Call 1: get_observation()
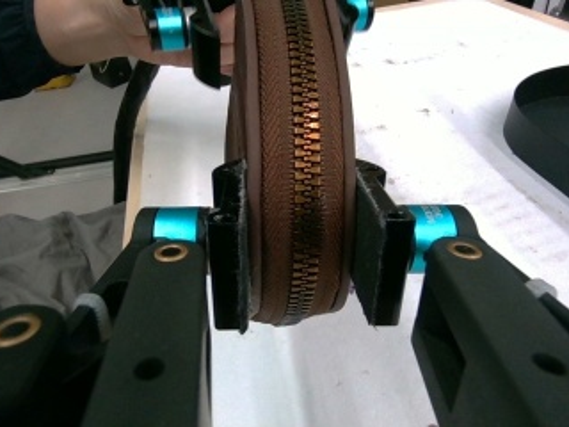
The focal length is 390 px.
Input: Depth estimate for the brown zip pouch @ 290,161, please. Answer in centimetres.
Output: 9.6 cm
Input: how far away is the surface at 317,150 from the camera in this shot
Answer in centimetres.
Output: 9.7 cm
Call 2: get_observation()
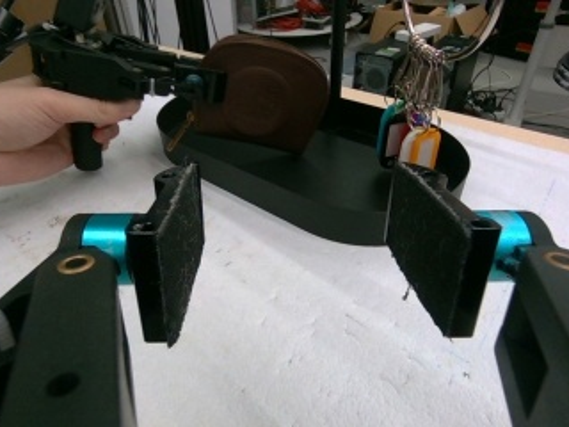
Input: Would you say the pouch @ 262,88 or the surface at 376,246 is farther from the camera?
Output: The pouch @ 262,88
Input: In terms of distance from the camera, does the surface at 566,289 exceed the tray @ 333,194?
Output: No
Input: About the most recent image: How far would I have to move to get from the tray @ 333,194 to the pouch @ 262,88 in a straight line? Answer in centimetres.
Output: 10.2 cm
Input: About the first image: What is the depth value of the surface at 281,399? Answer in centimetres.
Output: 17.5 cm
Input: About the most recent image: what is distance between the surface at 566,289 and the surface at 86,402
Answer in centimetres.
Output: 7.4 cm
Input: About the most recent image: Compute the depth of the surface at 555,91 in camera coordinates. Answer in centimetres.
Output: 201.4 cm
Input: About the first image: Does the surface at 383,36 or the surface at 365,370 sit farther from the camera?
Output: The surface at 383,36
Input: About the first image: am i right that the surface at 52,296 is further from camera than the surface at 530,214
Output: Yes
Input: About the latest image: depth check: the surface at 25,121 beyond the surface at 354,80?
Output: No
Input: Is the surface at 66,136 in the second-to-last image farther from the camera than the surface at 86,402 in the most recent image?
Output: Yes
